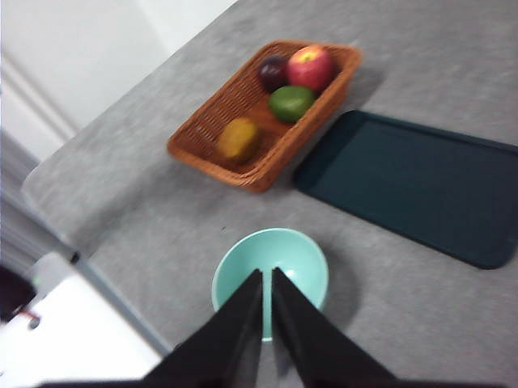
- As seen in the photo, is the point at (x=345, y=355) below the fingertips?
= Yes.
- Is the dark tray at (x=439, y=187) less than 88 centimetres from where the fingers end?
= Yes.
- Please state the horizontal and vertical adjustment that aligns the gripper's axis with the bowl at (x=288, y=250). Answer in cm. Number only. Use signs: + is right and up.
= (2.5, -13.2)
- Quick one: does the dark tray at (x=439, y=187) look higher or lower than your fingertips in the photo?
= Higher.
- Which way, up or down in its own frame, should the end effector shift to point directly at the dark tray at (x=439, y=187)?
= down
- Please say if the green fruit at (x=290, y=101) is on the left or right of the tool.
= right
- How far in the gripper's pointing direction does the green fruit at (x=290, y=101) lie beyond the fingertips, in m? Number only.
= 0.434
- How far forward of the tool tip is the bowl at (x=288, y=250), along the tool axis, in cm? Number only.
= 24.6
